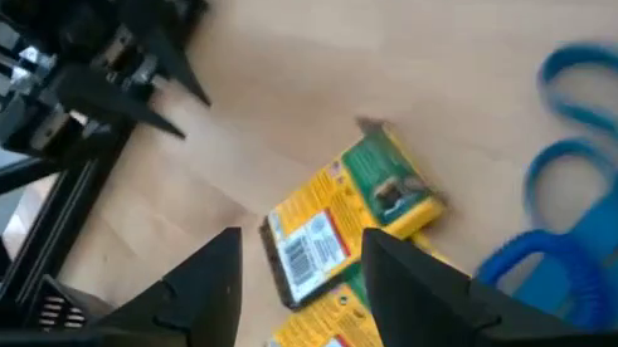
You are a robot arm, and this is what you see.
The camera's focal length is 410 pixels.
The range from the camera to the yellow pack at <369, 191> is 232 mm.
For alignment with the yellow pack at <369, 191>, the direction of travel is right.
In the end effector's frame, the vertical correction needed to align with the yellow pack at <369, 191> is 33 mm down.
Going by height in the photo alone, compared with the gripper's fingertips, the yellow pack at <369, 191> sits higher.
